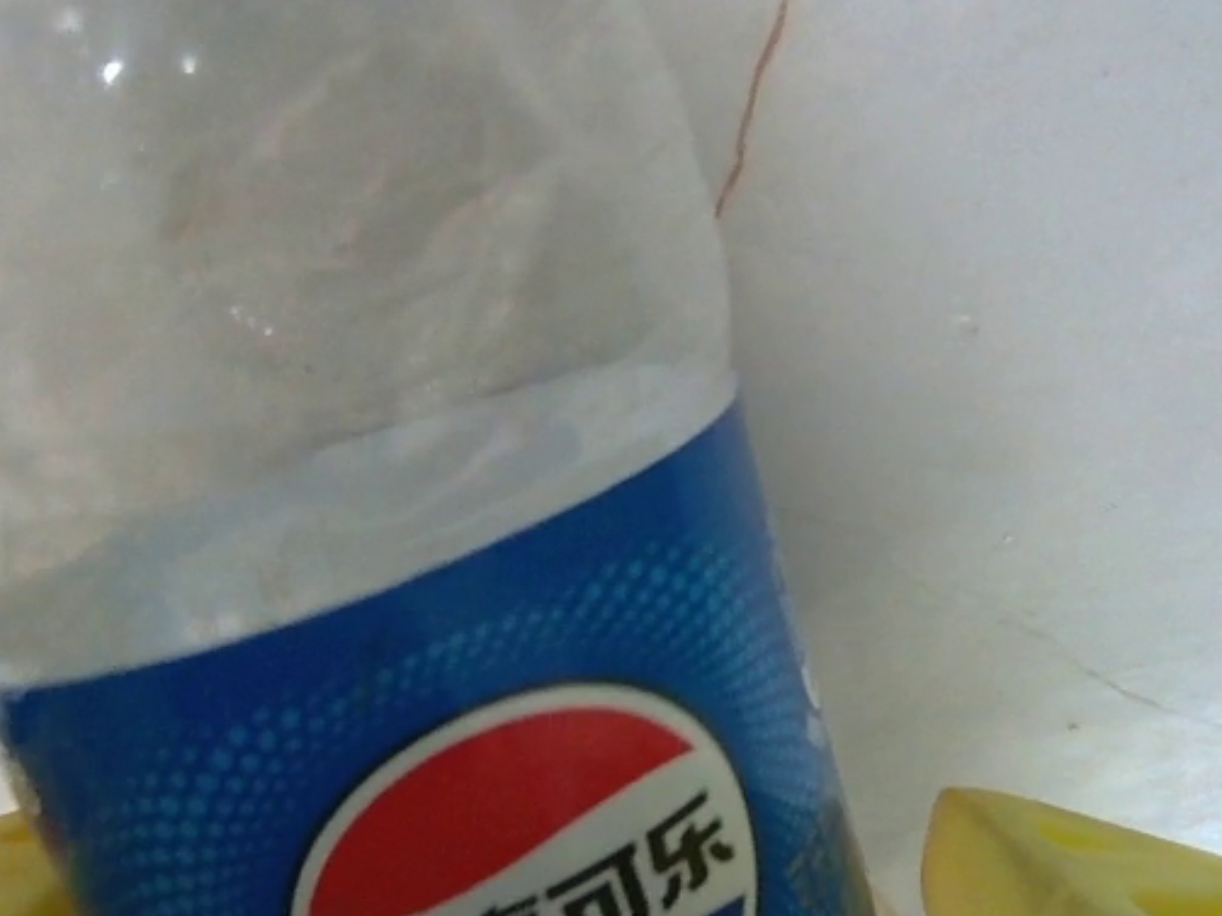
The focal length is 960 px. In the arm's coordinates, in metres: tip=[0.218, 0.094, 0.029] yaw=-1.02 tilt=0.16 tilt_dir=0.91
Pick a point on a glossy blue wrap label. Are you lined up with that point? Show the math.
Glossy blue wrap label: pixel (506, 807)
Spot straight below the gripper: (570, 740)
Gap right in the image ≈ -0.002 m
Gap up in the image ≈ 0.026 m (measured in the arm's xy plane; from this camera angle, the point appears below the landing spot)
Image right, in the arm's axes = (cos(yaw), sin(yaw)) = (cos(-1.02), sin(-1.02)) = (0.523, -0.852)
Image up, in the arm's axes = (-sin(yaw), cos(yaw)) = (0.852, 0.523)
Move = gap right × image right + gap up × image up = -0.002 × (0.523, -0.852) + 0.026 × (0.852, 0.523) = (0.021, 0.015) m
Goal = tip + move = (0.218, 0.094) + (0.021, 0.015) = (0.239, 0.109) m
Length of the move = √(0.021² + 0.015²) = 0.026 m
Lined up (within 0.02 m)? 0.026 ≥ 0.02, so no
